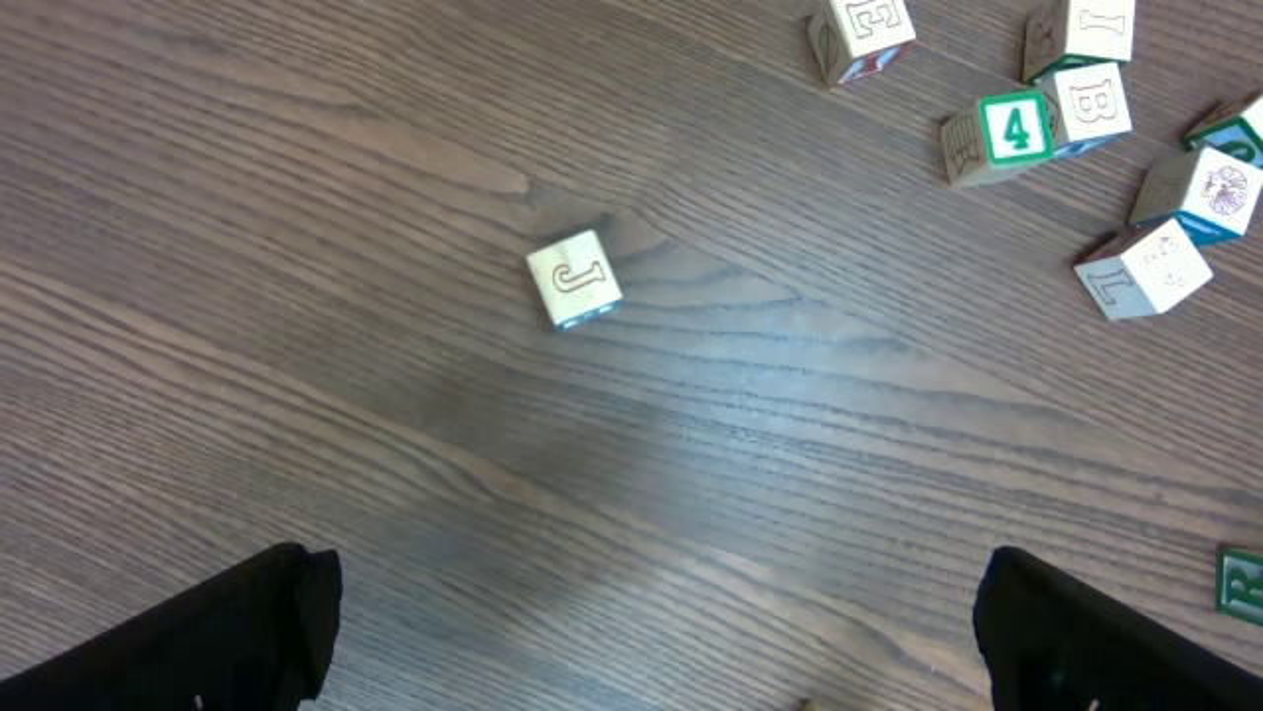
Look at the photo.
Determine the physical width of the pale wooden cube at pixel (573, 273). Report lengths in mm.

29 mm.

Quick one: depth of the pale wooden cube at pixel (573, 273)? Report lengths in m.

0.256 m.

